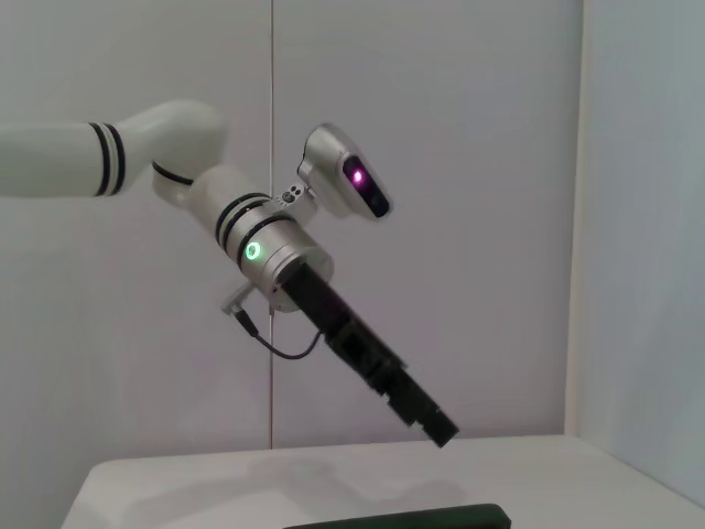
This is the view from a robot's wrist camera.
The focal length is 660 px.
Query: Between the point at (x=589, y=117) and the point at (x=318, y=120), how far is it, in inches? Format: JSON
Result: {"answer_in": 13.5}
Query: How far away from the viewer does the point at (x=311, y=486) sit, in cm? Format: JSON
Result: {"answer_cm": 70.0}
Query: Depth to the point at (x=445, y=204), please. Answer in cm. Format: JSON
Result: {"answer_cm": 83.1}
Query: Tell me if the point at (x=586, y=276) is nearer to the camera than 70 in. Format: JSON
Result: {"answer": true}
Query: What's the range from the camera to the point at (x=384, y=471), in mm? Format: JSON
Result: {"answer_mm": 748}
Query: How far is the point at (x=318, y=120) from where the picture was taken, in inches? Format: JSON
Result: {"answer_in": 30.9}
